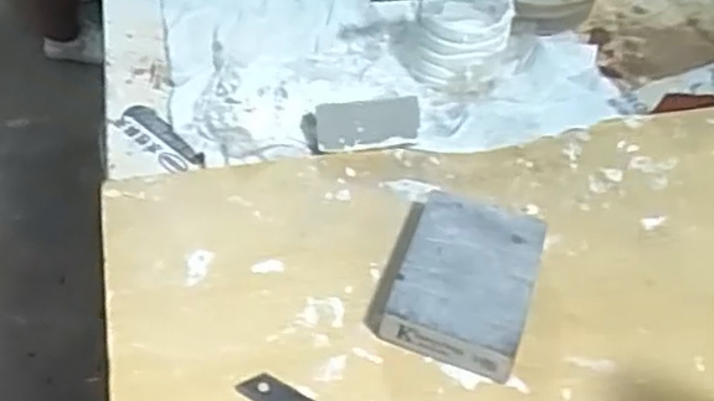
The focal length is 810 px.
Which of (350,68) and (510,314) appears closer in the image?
(510,314)

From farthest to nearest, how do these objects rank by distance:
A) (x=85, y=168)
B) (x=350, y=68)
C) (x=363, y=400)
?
(x=85, y=168), (x=350, y=68), (x=363, y=400)

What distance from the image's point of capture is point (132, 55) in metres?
0.643

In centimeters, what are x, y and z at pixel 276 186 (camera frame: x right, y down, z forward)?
(-5.3, -0.9, 53.0)

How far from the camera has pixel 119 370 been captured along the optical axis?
41.3 centimetres

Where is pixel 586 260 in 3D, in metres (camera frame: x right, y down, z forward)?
(0.135, 0.035, 0.505)

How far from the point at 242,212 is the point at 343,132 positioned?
9.3 cm

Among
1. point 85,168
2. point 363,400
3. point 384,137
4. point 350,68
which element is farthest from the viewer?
point 85,168

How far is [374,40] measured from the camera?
0.652 metres

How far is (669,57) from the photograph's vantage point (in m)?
0.676

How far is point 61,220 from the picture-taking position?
1.761 metres

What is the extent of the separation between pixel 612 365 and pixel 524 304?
5.6cm

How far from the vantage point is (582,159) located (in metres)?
0.563

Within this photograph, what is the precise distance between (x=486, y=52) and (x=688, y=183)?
6.28 inches

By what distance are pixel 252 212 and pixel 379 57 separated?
0.197 metres

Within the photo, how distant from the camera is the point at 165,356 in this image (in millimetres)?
422

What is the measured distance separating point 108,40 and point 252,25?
0.122m

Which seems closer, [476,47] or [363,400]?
[363,400]

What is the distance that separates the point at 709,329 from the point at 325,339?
8.23 inches

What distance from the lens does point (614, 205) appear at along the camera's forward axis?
539 millimetres

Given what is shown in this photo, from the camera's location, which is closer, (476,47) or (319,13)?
(476,47)

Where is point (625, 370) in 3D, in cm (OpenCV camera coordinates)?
(13.8, 8.9, 44.9)

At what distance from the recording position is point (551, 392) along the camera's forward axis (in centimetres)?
43.5
